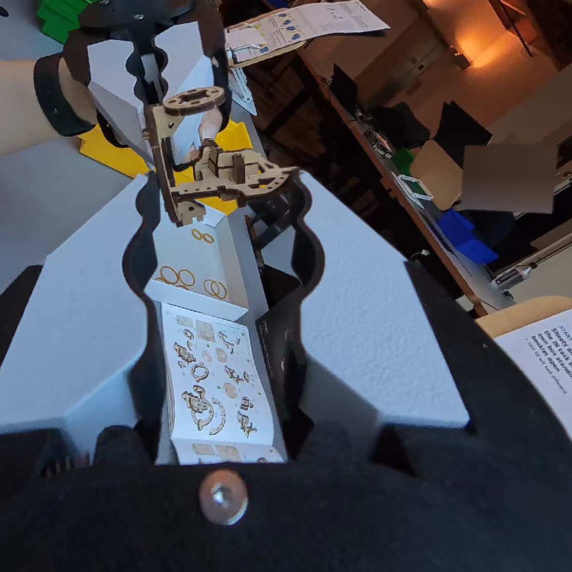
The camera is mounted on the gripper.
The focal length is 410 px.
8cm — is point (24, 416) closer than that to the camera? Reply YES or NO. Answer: YES.
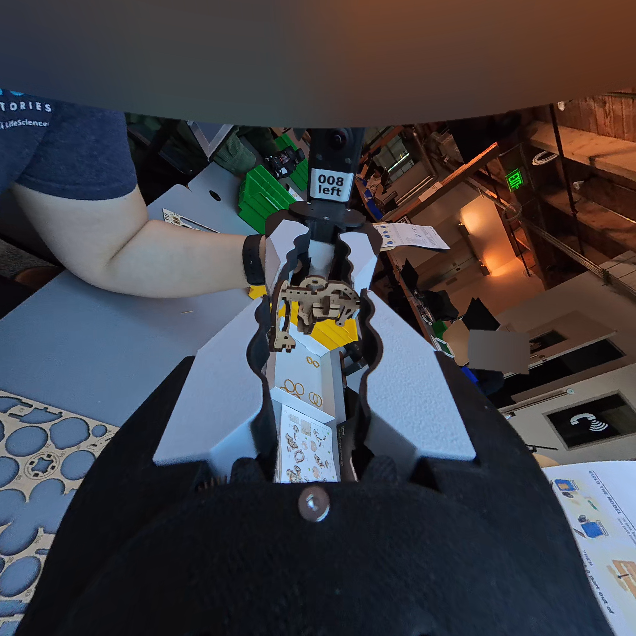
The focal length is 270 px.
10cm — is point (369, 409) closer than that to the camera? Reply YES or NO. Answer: YES.
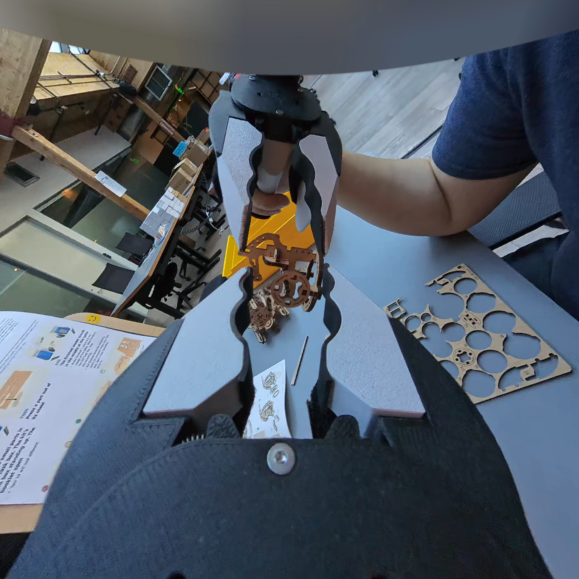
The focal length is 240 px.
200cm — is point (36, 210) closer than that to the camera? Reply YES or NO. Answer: NO.
